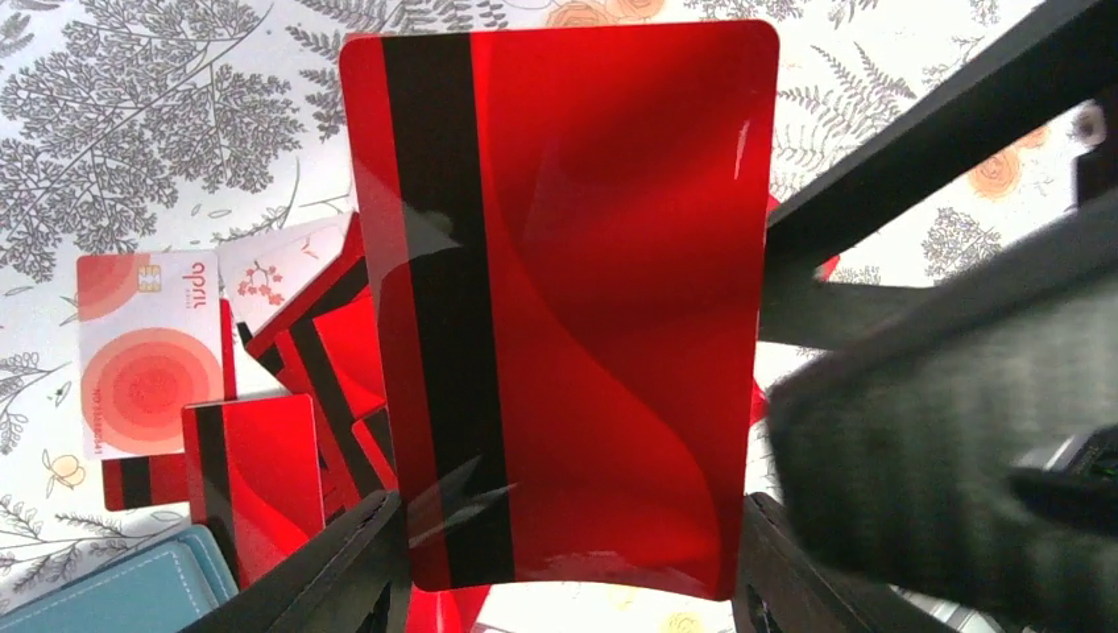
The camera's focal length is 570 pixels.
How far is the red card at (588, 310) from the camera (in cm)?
7.8
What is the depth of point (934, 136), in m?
0.08
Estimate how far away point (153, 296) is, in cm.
24.2
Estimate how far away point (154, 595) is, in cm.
22.0
